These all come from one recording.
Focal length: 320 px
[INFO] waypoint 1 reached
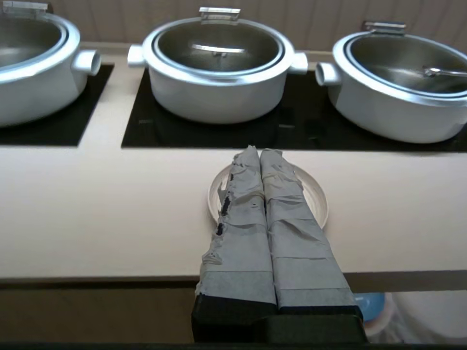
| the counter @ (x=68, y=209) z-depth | 514 millimetres. |
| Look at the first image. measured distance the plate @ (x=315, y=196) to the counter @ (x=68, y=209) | 417 millimetres. |
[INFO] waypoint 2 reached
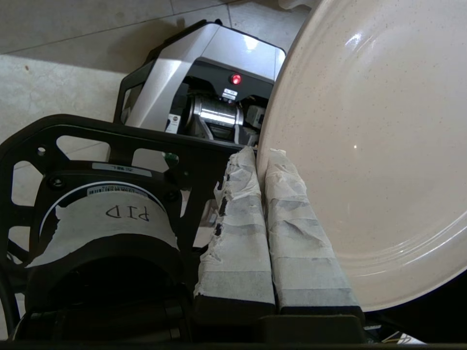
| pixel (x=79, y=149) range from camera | 1082 millimetres. |
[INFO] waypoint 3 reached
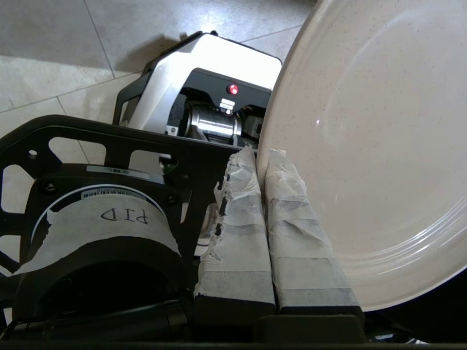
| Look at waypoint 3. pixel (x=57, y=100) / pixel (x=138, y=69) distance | 270 millimetres. |
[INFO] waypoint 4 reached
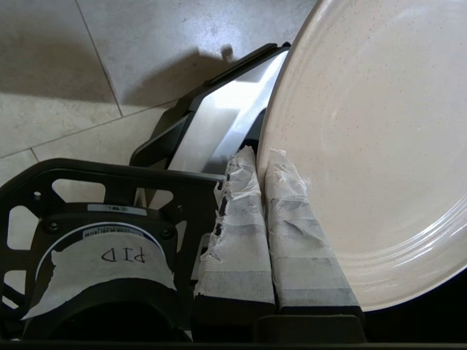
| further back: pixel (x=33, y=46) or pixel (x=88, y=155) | Pixel (x=88, y=155). |
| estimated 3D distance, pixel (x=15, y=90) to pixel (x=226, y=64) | 416 millimetres. |
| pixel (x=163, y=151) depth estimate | 474 millimetres. |
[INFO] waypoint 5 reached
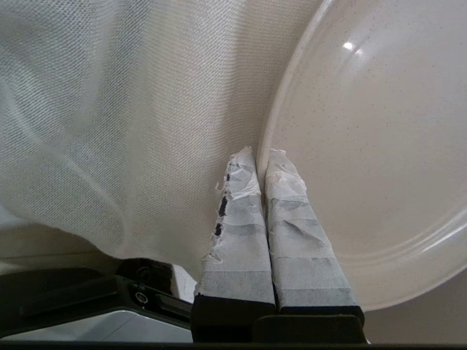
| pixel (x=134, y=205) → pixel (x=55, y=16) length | 80 millimetres. |
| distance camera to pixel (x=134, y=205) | 145 millimetres. |
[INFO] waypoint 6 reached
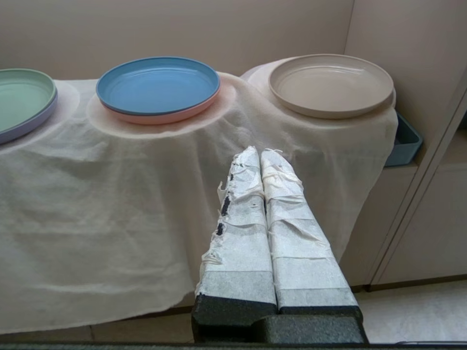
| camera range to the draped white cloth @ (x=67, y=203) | 435 millimetres. |
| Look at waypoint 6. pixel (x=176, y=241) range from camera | 480 millimetres. |
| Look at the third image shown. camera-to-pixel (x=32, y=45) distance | 896 millimetres. |
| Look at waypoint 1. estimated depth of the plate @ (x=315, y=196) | 545 millimetres. |
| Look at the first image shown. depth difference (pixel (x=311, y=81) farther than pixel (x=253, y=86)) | 235 millimetres. |
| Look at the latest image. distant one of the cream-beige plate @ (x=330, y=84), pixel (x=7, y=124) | The cream-beige plate @ (x=330, y=84). |
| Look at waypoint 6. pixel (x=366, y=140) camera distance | 465 millimetres. |
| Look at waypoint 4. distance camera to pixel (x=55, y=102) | 601 millimetres. |
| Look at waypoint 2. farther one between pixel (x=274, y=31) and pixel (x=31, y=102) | Pixel (x=274, y=31). |
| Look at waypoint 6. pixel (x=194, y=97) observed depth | 514 millimetres. |
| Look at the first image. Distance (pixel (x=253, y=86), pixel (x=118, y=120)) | 303 millimetres. |
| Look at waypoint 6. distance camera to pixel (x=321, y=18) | 699 millimetres. |
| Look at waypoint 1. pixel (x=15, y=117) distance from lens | 631 millimetres. |
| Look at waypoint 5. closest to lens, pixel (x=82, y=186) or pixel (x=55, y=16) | Pixel (x=55, y=16). |
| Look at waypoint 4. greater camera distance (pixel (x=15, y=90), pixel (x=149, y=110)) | Pixel (x=149, y=110). |
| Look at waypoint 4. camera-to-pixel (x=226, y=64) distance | 708 millimetres. |
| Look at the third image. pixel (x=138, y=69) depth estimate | 1034 millimetres. |
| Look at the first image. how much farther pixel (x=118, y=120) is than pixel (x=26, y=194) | 158 millimetres. |
